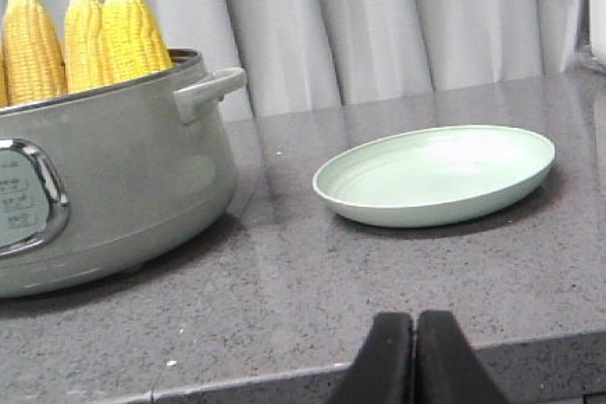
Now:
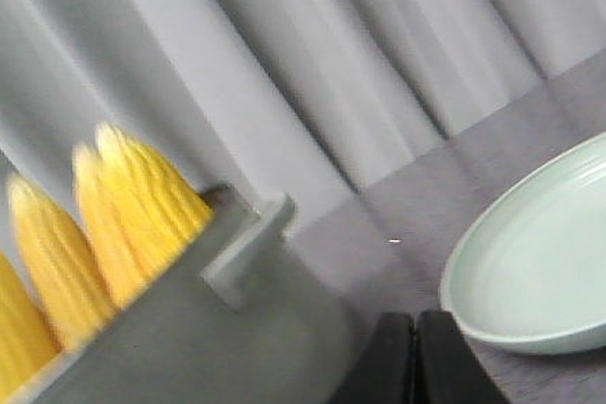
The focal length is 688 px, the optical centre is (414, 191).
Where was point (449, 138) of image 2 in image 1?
[346, 104]
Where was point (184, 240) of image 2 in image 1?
[150, 72]
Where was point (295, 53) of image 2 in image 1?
out of view
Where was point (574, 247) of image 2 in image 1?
[405, 183]
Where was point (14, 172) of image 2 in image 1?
out of view
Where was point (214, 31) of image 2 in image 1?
out of view
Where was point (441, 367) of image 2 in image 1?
on the gripper
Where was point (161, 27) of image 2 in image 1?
out of view
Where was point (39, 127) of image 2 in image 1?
out of view
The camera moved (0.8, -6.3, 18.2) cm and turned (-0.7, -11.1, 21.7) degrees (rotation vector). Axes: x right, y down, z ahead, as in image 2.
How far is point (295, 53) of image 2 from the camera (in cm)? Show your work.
Match in image 1: out of view, so can't triangulate
Estimated depth ≈ 76.2 cm
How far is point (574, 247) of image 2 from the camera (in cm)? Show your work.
Match in image 1: (405, 183)
Lens distortion: small
With the camera's turn undone = (405, 183) rotated by (0.7, 11.1, -21.7) degrees = (532, 153)
Shift in y = 153 - 247 = -94 px
Pixels from centre = 153 - 191 = -38 px
Depth = (focal length × move down - pixels from centre × move ahead) / shift = (688 × (-6.3) - (-38) × 18.2) / (-94) = (-4334.4 - (-691.6)) / (-94) = -3642.8 / (-94) = 38.8 cm
